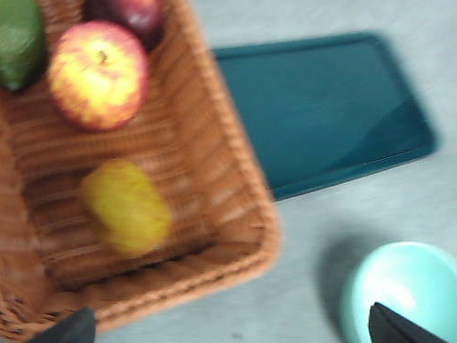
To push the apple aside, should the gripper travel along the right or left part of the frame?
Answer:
left
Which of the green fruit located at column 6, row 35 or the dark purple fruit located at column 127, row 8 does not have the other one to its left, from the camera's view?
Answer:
the green fruit
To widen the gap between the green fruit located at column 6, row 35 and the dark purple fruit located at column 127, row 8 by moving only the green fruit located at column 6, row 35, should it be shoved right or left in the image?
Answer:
left
